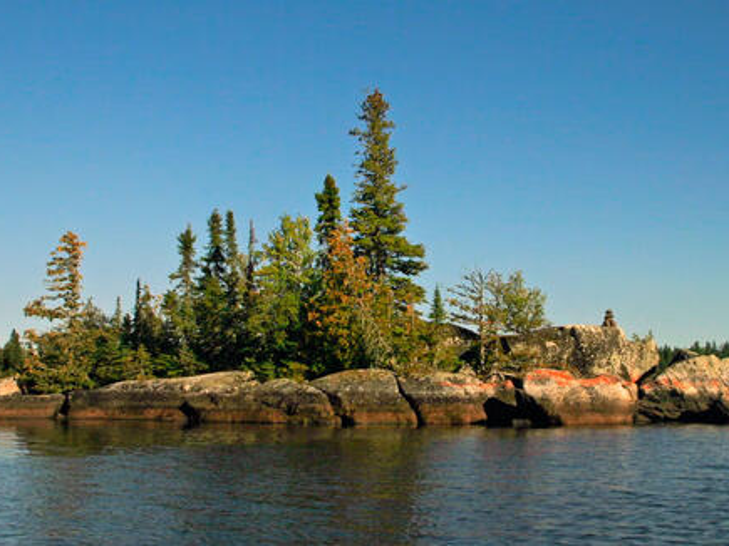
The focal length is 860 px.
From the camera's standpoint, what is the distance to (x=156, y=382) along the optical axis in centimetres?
6059

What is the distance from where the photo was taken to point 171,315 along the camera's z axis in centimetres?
7647

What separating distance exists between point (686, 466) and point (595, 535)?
14.6 metres

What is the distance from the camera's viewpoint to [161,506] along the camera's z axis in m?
22.7

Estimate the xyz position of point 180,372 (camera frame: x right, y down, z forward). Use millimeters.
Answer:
(-14783, 8012, 69413)

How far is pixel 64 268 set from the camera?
69309 mm

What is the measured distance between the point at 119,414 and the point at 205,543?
45.0 metres

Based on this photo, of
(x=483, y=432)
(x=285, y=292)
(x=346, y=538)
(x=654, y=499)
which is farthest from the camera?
(x=285, y=292)

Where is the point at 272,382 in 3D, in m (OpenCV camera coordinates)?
(-6.21, 7.42, 58.25)

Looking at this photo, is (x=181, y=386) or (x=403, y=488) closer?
(x=403, y=488)

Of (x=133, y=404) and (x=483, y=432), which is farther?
(x=133, y=404)

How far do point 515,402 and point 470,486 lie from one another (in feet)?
97.2

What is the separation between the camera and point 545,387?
177 feet

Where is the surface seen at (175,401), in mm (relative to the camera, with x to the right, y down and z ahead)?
(-12974, 8798, 59307)

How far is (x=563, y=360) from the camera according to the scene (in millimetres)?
61037

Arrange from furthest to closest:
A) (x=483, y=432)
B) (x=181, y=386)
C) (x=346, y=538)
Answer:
1. (x=181, y=386)
2. (x=483, y=432)
3. (x=346, y=538)

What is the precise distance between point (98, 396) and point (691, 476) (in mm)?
44126

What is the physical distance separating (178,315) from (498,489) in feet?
180

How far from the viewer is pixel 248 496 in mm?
24298

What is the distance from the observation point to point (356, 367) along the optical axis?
2427 inches

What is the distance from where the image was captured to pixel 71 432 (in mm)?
49326

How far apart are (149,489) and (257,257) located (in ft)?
172

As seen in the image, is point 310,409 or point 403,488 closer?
point 403,488
